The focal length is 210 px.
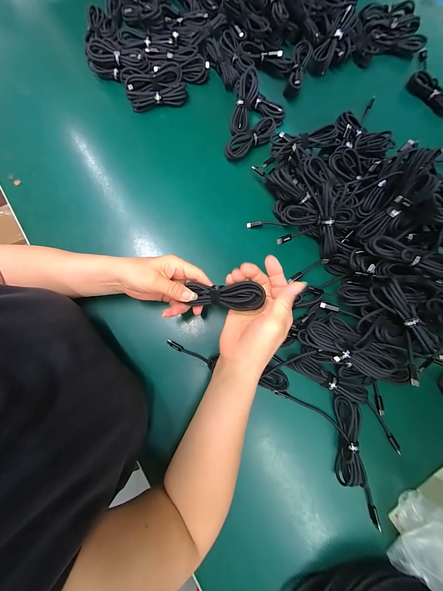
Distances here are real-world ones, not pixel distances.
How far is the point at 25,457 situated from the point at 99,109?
1073mm

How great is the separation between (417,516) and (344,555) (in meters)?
0.112

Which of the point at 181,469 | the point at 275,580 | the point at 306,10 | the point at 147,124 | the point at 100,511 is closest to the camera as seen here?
the point at 100,511

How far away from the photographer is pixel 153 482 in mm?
279

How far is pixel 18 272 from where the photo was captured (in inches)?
11.03

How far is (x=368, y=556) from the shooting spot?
0.940 feet

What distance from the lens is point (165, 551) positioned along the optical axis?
0.629ft

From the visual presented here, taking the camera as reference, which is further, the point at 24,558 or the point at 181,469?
the point at 181,469

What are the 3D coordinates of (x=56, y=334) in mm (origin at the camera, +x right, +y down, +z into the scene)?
(-178, 42, 231)

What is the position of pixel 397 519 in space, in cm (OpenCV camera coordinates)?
(23.9, 30.5, 29.2)

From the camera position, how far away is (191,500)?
0.231 m

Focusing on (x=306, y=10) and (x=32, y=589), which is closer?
(x=32, y=589)

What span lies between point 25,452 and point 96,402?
61mm

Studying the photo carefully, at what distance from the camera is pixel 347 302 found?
32.6 cm

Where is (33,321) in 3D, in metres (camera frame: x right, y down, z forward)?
(-0.192, 0.027, 0.220)

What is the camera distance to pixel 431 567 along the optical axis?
254 millimetres

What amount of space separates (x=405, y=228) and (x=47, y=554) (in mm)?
469

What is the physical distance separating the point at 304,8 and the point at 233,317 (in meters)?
0.635

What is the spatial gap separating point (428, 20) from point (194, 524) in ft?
3.358

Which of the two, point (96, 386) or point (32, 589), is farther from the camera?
point (96, 386)

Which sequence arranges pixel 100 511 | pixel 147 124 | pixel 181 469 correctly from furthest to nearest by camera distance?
pixel 147 124, pixel 181 469, pixel 100 511

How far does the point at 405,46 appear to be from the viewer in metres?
0.443

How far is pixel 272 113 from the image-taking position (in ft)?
1.326
